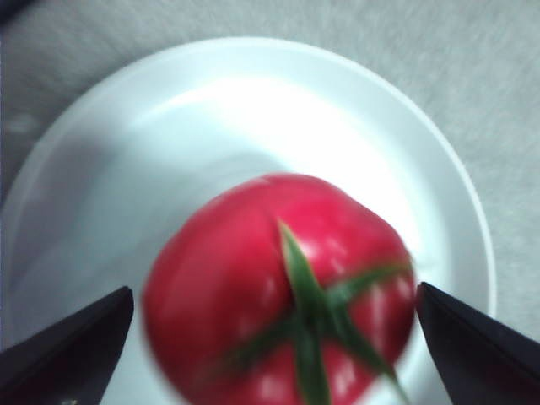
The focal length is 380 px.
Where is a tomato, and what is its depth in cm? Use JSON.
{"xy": [218, 288], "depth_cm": 9.4}
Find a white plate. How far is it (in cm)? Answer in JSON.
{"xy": [201, 117], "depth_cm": 16.4}
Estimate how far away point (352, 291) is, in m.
0.10
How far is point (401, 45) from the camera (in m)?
0.19
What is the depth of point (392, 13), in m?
0.20
